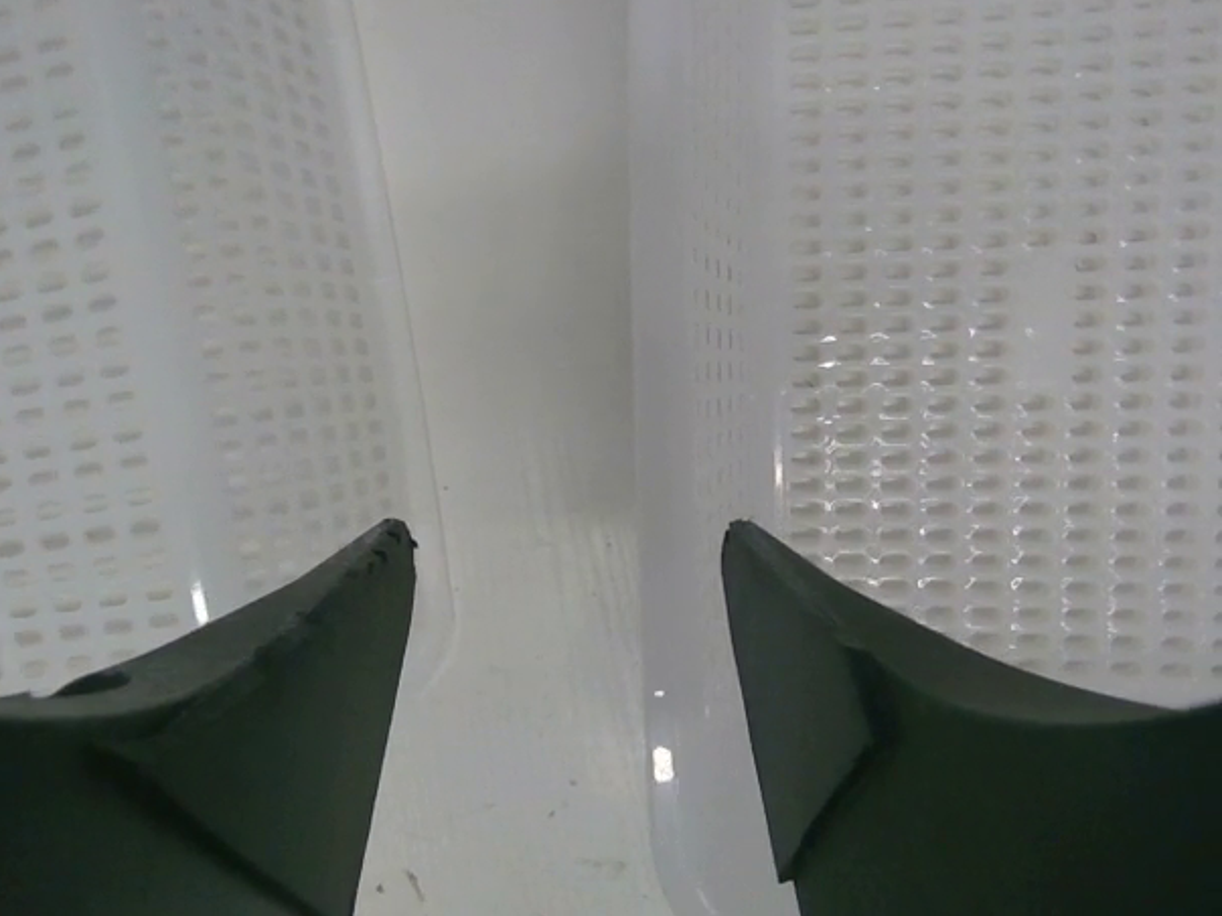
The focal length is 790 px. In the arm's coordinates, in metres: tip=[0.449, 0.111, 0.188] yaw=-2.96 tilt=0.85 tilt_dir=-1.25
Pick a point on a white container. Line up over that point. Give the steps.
White container: at (927, 173)
Going straight down, the gripper lands at: (636, 473)
Offset right in the picture ≈ 0.105 m
Offset up in the picture ≈ 0.110 m
Picture right, in the arm's axes = (cos(yaw), sin(yaw)) = (cos(-2.96), sin(-2.96)) = (-0.984, -0.181)
Picture up, in the arm's axes = (-sin(yaw), cos(yaw)) = (0.181, -0.984)
Move = offset right × picture right + offset up × picture up = 0.105 × (-0.984, -0.181) + 0.110 × (0.181, -0.984) = (-0.083, -0.127) m
Target = tip + move = (0.449, 0.111) + (-0.083, -0.127) = (0.366, -0.016) m
Length of the move = √((-0.083)² + (-0.127)²) = 0.152 m
Lined up already (within 0.02 m)? 0.152 ≥ 0.02, so no
